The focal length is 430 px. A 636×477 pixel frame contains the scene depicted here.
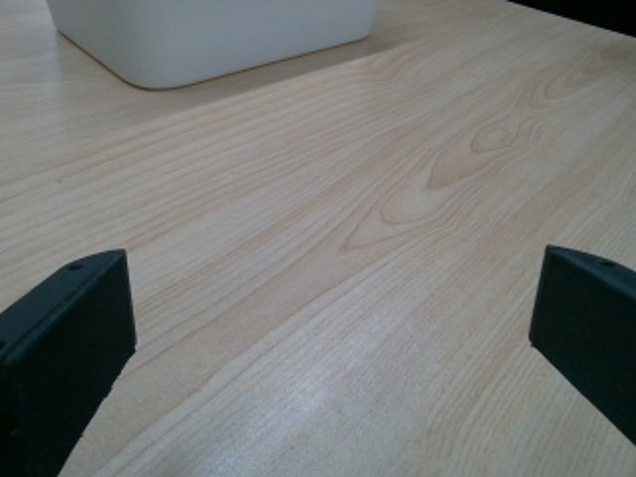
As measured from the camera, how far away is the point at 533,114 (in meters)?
0.32

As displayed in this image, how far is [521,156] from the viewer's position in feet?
0.90

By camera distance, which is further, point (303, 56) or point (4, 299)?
point (303, 56)

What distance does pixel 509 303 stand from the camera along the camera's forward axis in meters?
0.18

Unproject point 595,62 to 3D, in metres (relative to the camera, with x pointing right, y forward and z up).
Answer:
(0.262, 0.426, 0.167)

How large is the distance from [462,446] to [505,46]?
1.357ft

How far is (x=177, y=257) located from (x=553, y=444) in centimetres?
14.6

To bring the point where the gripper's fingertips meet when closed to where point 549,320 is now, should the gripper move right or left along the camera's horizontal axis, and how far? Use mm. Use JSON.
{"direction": "right", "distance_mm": 47}

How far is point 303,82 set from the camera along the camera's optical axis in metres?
0.31

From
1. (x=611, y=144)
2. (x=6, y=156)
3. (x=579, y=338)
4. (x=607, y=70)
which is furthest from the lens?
(x=607, y=70)

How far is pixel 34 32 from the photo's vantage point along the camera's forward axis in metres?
0.32

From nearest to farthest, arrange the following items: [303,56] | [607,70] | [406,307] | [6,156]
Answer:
[406,307], [6,156], [303,56], [607,70]

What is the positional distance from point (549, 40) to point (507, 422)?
45.4 centimetres

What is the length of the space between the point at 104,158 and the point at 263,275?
0.11m

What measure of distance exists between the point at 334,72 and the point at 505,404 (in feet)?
0.87

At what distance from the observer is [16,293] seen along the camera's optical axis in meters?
0.15

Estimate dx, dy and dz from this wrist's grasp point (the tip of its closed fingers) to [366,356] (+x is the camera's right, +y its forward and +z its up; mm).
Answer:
(16, 38, -34)

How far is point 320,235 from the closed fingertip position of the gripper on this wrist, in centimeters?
8.2

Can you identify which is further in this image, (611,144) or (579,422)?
(611,144)

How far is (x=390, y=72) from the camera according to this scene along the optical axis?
34.6 cm

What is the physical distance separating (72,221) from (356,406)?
0.14 m

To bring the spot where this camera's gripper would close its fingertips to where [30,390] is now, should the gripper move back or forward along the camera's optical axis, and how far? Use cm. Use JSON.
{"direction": "back", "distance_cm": 5.7}

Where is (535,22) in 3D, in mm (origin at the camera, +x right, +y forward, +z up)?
(249, 511, 248)

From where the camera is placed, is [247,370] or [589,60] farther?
[589,60]

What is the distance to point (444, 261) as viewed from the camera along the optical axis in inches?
7.65

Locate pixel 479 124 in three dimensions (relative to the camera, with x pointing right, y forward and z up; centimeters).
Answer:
(10.9, 29.9, 7.7)

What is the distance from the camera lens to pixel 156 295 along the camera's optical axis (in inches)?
6.20
